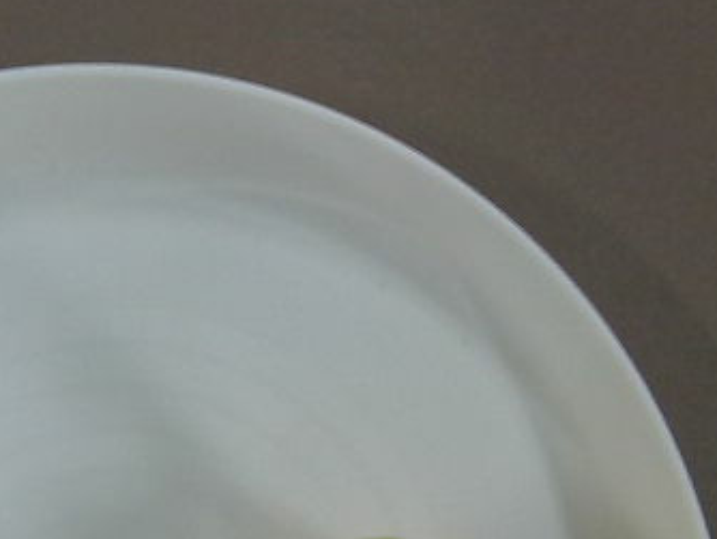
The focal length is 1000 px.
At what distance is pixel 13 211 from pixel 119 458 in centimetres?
4.4

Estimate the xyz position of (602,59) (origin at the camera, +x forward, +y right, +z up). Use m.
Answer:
(0.182, 0.044, 0.038)

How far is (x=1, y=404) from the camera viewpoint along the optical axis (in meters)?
0.16

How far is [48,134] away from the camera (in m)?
0.16

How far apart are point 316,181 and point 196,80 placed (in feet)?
0.08

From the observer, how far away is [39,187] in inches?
6.31

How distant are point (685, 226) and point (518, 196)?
3.0 cm

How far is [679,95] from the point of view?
0.601ft

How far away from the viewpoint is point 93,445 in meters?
0.16

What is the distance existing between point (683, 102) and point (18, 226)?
0.388ft

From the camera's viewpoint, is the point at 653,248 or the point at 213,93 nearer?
the point at 213,93

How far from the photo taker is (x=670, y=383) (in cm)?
17.5

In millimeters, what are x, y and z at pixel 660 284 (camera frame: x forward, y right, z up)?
(178, 53, -3)

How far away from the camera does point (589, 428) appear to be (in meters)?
0.16

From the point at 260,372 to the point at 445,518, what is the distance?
0.04 meters

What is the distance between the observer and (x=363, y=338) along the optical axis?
166 millimetres

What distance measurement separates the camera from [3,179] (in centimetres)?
15.9

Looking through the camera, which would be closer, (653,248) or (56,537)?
(56,537)

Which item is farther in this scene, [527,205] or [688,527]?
[527,205]

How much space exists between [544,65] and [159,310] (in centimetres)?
8.1

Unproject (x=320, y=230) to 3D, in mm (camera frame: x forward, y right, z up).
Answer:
(166, -6, 6)
